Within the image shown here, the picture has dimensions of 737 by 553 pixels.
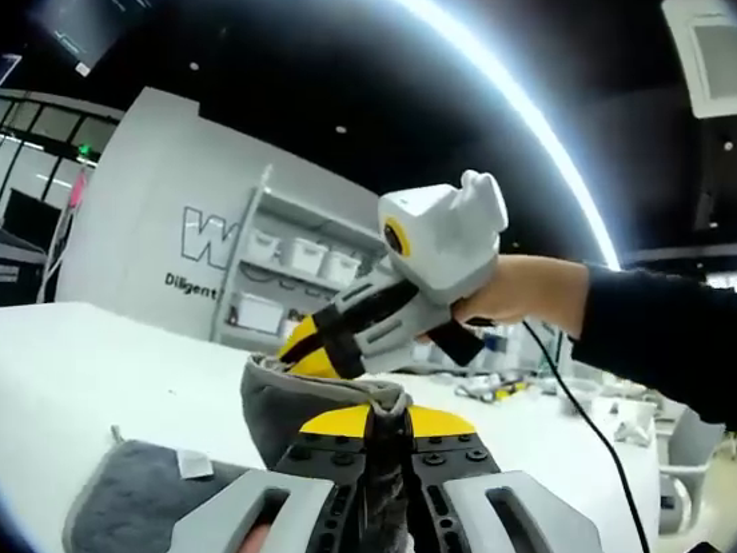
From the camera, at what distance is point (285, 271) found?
7.154ft

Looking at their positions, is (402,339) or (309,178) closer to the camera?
(402,339)

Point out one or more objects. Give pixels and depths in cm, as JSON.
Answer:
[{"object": "small white tag", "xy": [192, 462], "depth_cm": 17.5}]

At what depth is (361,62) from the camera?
2.039 meters

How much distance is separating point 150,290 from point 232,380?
7.380ft

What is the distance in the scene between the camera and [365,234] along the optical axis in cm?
272.2

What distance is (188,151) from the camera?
2.253m

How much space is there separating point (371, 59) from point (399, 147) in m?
1.219

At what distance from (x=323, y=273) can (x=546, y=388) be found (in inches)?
74.37

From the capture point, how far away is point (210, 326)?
7.771ft

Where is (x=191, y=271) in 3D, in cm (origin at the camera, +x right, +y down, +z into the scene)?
(-166.5, -5.0, 229.2)

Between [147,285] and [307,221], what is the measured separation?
1707 millimetres

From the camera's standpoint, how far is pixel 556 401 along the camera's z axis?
1050 millimetres

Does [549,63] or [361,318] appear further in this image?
[549,63]

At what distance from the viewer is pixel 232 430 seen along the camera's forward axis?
327 mm

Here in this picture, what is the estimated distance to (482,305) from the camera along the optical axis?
207 mm

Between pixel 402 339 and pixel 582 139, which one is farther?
pixel 582 139

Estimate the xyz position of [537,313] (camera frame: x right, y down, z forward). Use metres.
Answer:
(0.148, 0.032, 0.215)
